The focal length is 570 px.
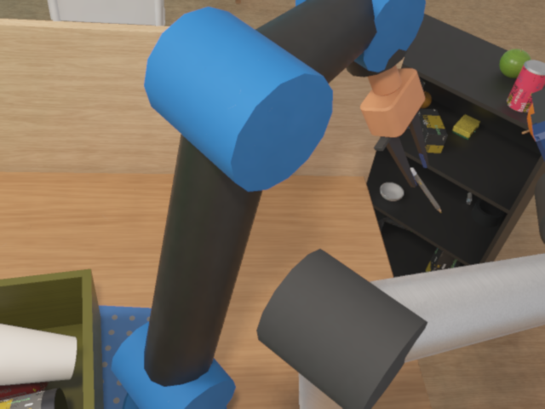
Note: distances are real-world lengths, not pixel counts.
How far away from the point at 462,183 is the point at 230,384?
1.204 meters

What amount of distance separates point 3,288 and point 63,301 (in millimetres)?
85

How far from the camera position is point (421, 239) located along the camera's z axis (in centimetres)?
226.0

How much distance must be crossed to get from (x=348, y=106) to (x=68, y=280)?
581 mm

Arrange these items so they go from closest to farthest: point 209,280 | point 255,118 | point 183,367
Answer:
1. point 255,118
2. point 209,280
3. point 183,367

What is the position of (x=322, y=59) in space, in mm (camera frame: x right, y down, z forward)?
(45, -132, 520)

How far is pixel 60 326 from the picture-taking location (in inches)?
34.63

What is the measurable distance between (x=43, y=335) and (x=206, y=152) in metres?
0.403

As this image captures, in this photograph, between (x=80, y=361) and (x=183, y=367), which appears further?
(x=80, y=361)

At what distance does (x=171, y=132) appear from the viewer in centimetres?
107.6

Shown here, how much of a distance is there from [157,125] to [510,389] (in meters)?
1.465

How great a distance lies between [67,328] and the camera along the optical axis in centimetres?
87.9

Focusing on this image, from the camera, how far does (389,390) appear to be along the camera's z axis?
0.865m

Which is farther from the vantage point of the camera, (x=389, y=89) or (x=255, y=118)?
(x=389, y=89)

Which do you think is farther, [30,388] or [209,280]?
[30,388]

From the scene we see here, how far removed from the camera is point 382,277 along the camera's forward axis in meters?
1.015

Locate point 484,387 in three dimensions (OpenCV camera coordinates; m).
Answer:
(0.683, 0.589, 1.848)

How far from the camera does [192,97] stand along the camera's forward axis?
17.06 inches

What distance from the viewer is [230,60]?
426mm

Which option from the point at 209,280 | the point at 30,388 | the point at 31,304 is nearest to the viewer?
the point at 209,280

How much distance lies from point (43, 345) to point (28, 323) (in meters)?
0.179

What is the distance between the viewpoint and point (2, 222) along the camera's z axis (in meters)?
1.015

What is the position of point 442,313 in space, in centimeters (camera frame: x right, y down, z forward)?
(10.8, 7.0, 36.5)
